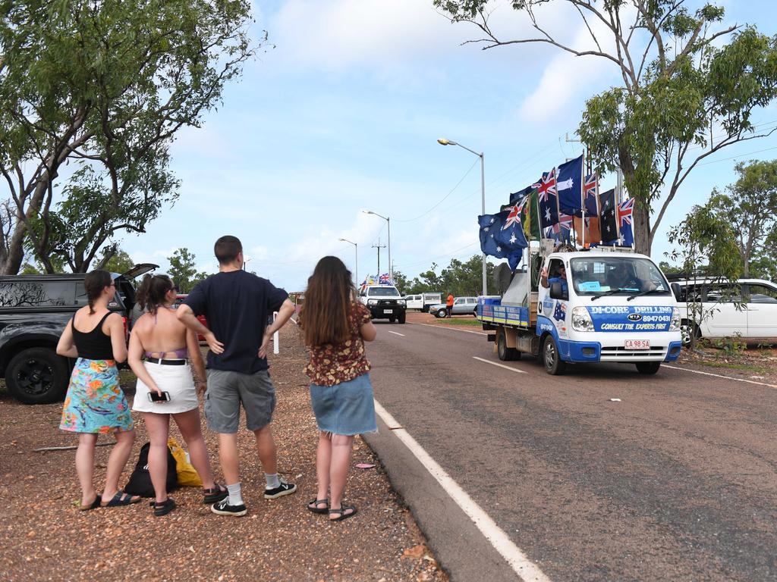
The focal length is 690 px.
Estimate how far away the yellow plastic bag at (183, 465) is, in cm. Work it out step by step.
Endpoints: (169, 437), (192, 487)
True size ~ 42.6 cm
Size in pixels = sqrt((192 - 169)**2 + (487 - 437)**2) = 55 px
Distance = focal length * true size / size in pixels = 690 * 42.6 / 55 = 534.4 cm
